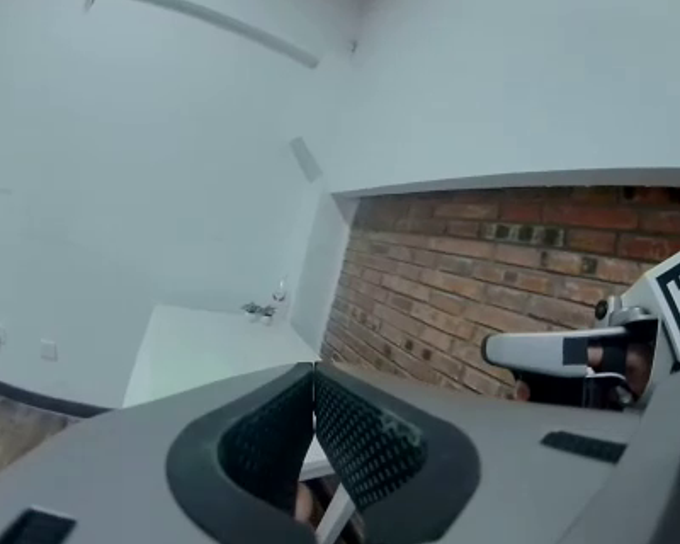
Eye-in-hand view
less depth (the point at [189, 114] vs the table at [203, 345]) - The table at [203, 345]
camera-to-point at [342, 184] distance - 1144 mm
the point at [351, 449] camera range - 87 mm
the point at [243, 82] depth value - 1032 mm
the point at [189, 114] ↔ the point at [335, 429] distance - 1341 mm
